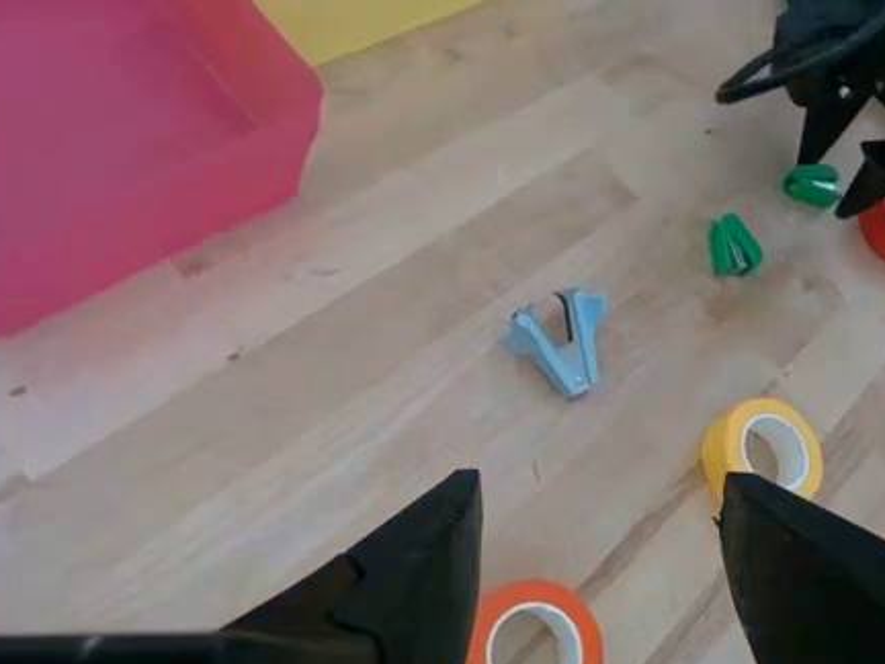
Still short of the pink tray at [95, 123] after the jaws advance 0.4 meters straight ahead? (Y/N) Answer: N.
by how far is the pink tray above or below the gripper axis in the wrist cam image
Measure in metres. Reply in plain English. Answer: 0.062 meters up.
Which way should I jog the tool to line it up with the pink tray, left or right? Reply in plain English. Answer: Left, no doubt.
